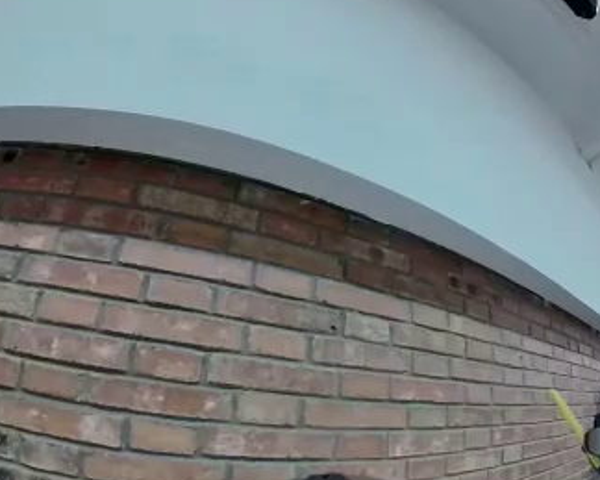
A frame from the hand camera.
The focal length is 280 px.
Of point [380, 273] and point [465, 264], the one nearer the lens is point [380, 273].
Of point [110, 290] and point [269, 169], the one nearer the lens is point [110, 290].
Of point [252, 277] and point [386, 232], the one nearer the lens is point [252, 277].
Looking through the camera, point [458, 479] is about 42.7 centimetres away.
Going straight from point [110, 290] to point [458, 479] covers 83.5 centimetres.
